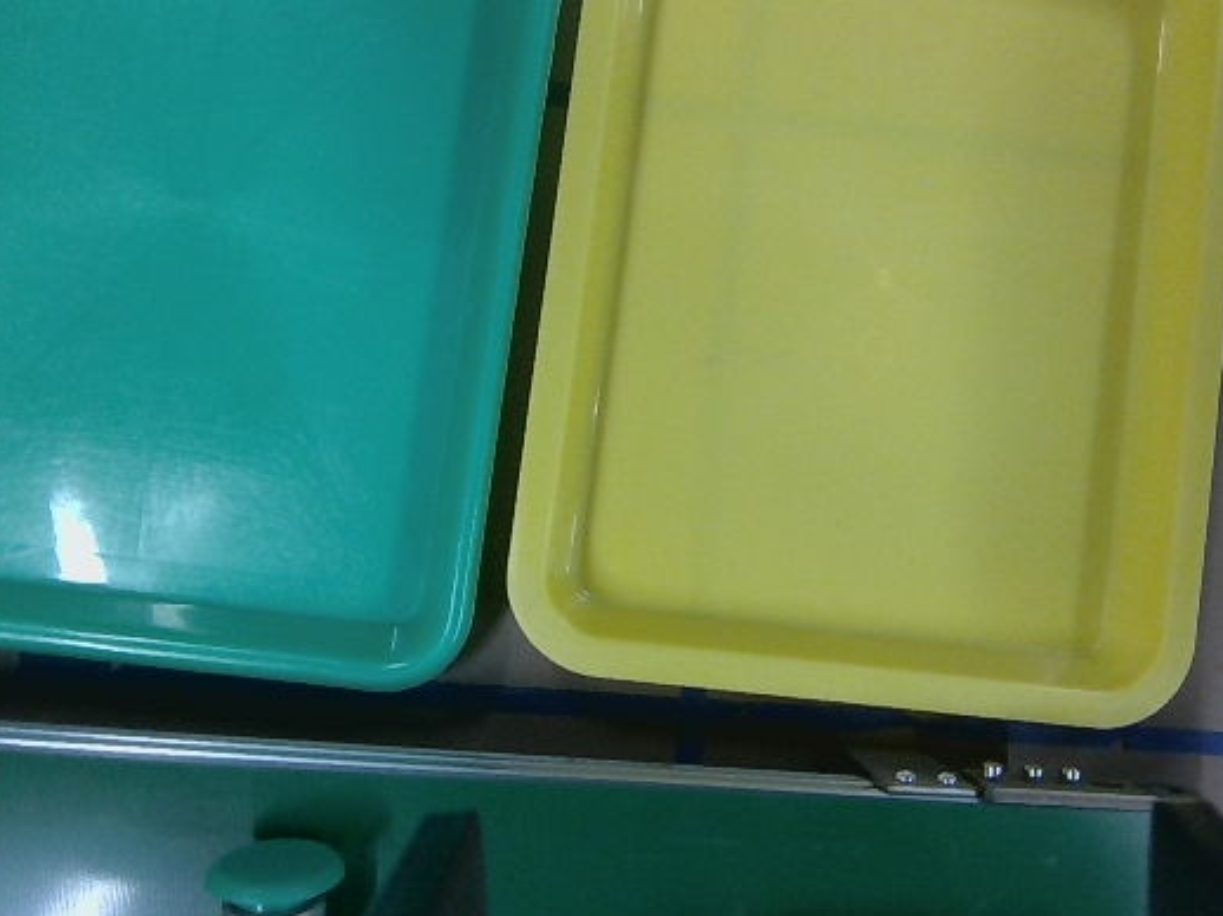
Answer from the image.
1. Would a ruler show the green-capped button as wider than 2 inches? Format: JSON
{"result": false}
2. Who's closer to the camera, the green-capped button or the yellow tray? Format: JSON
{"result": "green-capped button"}
